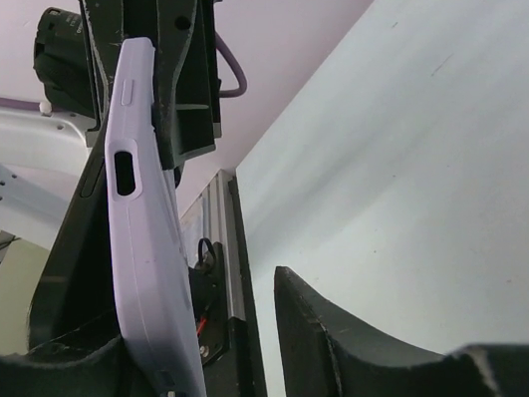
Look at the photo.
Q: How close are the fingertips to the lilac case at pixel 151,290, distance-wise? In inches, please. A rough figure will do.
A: 3 in
